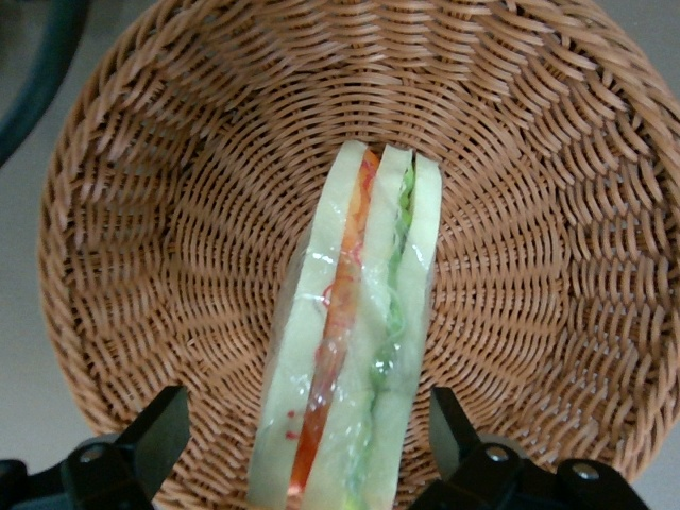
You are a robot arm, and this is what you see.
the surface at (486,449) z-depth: 4in
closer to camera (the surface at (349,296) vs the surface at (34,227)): the surface at (349,296)
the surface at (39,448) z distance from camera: 11in
